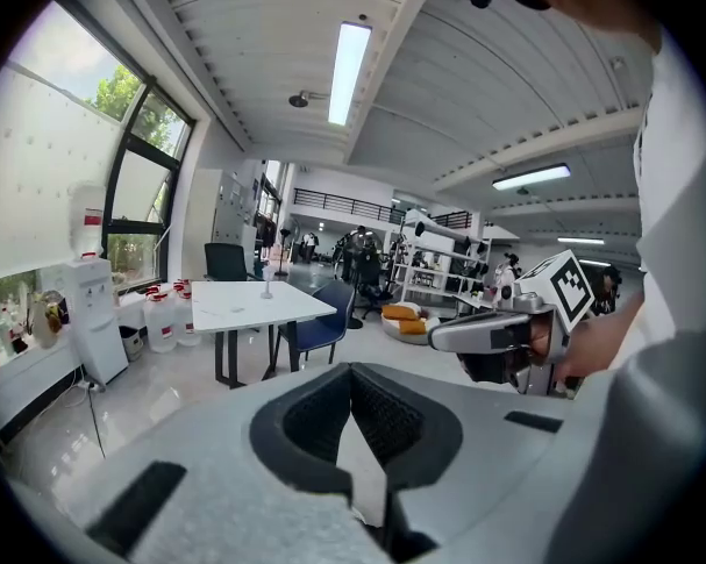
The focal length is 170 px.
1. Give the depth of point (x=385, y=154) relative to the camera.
2.588 metres
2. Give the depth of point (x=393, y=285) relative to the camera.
3.573 metres
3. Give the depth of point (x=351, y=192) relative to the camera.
4.790 metres
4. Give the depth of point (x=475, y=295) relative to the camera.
3.037 metres
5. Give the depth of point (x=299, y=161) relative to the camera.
2.742 metres
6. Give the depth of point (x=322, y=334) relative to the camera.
1.338 metres
